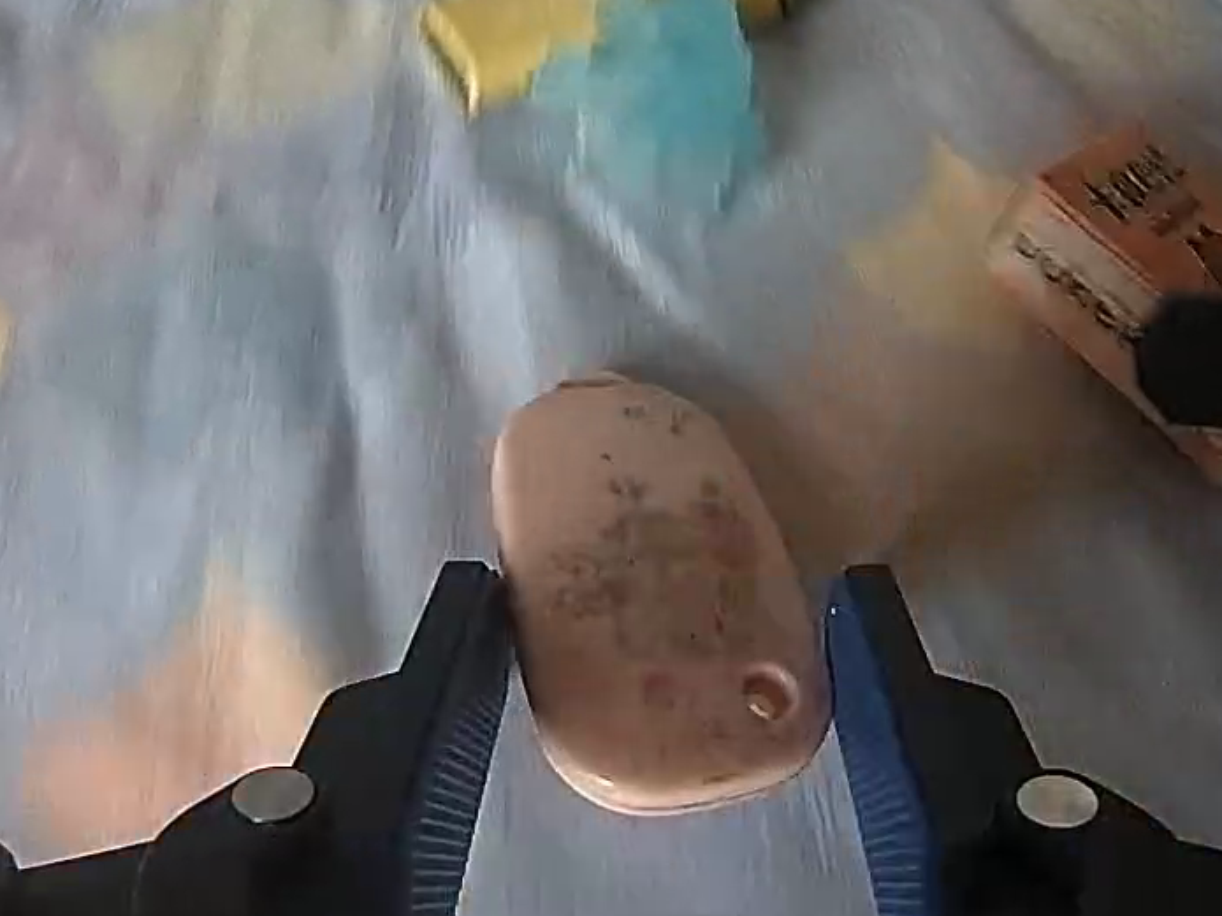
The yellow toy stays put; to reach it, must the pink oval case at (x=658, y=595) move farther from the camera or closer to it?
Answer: farther
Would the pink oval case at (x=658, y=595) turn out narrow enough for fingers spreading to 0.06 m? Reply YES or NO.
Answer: YES
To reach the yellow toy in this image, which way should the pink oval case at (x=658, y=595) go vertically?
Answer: up
